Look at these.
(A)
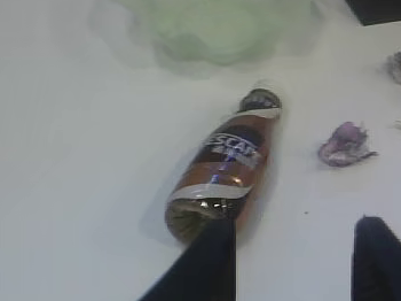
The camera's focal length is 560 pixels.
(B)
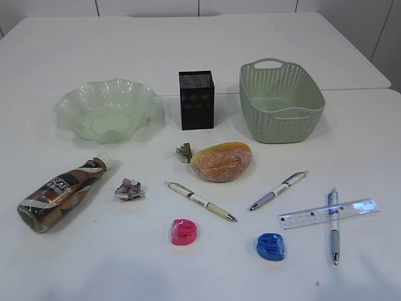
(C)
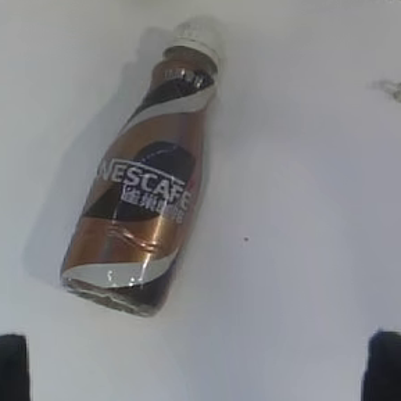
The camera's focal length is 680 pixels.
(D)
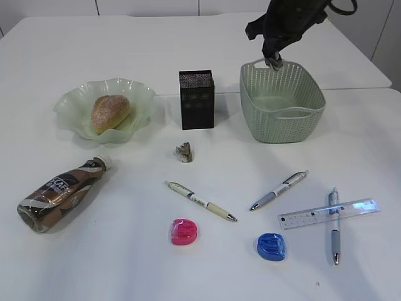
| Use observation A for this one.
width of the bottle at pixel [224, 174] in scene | 51 mm. |
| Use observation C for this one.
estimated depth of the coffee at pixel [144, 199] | 347 mm. |
